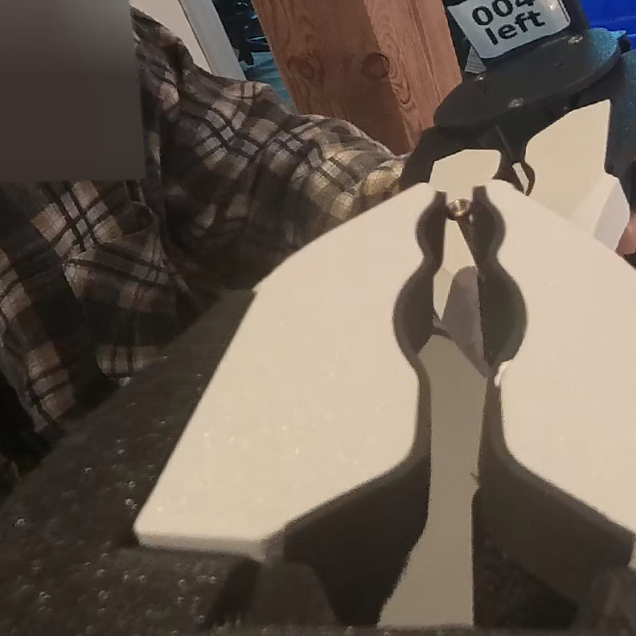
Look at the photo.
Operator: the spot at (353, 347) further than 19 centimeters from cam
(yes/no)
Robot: no
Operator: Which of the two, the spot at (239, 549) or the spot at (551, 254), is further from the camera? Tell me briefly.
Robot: The farther one is the spot at (551, 254).
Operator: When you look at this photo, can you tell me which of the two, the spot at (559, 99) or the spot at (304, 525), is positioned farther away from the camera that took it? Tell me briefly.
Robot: I think the spot at (559, 99).
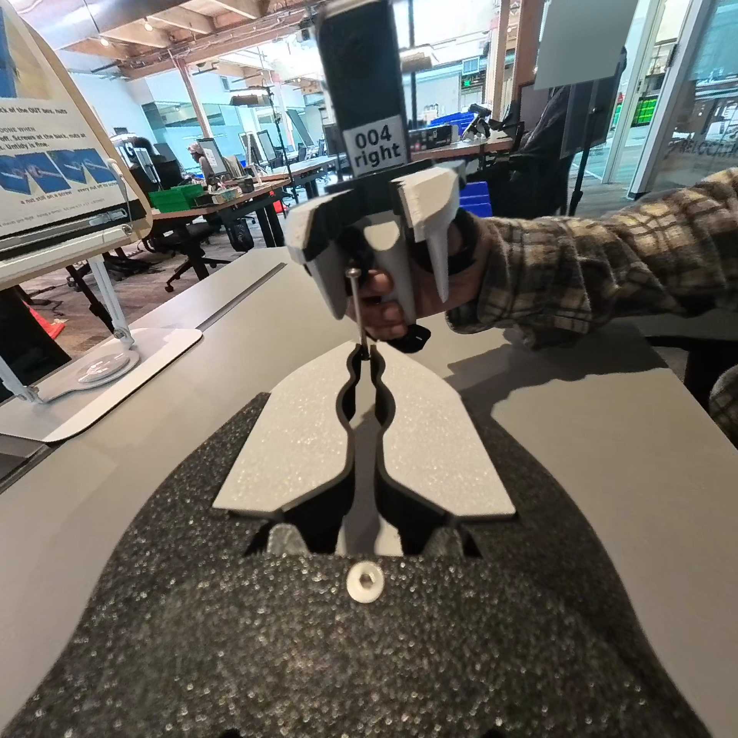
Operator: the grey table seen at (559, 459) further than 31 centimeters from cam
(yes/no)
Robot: no
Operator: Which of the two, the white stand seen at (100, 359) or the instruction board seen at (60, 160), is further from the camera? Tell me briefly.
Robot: The farther one is the white stand.
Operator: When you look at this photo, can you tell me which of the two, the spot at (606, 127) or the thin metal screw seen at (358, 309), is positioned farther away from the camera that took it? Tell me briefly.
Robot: I think the spot at (606, 127).
